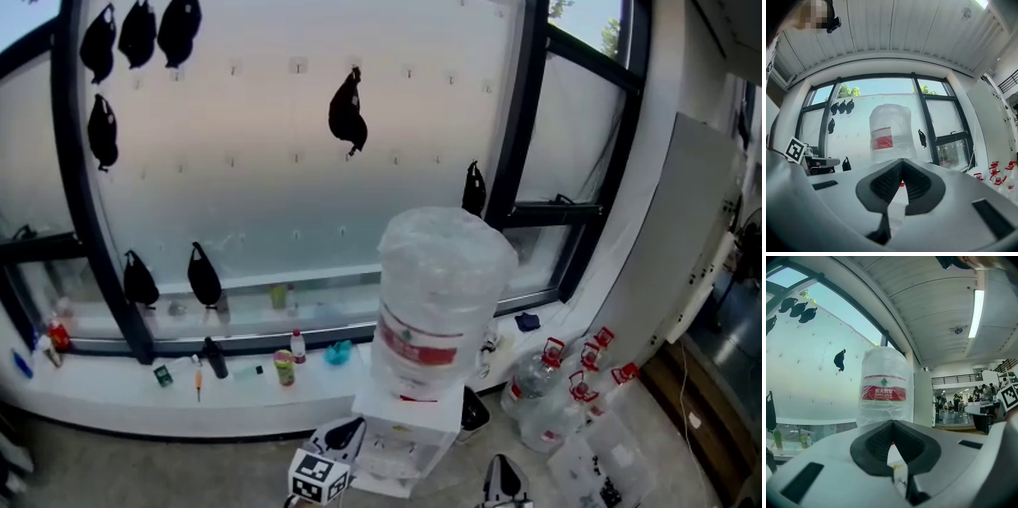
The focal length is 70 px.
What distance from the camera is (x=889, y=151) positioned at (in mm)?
331

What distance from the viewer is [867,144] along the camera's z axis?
3.470 feet

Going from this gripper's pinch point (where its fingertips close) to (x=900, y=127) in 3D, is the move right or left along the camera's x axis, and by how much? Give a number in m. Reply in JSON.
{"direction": "right", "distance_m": 0.035}

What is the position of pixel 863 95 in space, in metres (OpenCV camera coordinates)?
(-0.554, -0.571, 1.323)

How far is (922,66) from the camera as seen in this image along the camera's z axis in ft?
4.107

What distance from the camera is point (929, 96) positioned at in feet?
4.114

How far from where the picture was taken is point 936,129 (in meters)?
1.062

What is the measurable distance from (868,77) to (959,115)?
2115 millimetres

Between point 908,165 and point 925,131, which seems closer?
point 908,165

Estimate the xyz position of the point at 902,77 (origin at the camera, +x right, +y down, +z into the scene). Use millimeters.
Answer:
(213, -1097, 1483)

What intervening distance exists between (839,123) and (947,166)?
1.956 metres

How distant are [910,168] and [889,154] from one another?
0.820 ft

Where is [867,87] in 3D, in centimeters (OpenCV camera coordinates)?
(-51.0, -77.3, 139.4)

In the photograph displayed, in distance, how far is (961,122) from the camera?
111.3 centimetres

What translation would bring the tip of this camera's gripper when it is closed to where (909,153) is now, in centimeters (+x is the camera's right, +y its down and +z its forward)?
(7.2, 8.6, 23.0)

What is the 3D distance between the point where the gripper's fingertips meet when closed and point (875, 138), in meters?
0.289

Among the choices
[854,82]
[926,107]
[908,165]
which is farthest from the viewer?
[854,82]

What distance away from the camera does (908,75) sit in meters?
1.480

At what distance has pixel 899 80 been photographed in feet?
4.846

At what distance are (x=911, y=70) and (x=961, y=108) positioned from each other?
1392 mm

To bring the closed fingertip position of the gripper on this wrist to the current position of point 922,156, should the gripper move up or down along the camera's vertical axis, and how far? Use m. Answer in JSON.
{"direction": "down", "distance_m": 0.396}

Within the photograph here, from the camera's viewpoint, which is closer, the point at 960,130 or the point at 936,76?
the point at 960,130

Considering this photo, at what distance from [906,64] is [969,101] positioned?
148.9cm

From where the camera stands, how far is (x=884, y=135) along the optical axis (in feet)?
1.187

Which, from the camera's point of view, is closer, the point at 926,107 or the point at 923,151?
the point at 923,151

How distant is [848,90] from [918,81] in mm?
1560

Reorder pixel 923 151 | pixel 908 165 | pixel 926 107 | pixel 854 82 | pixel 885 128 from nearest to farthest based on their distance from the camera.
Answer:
pixel 908 165, pixel 885 128, pixel 923 151, pixel 926 107, pixel 854 82
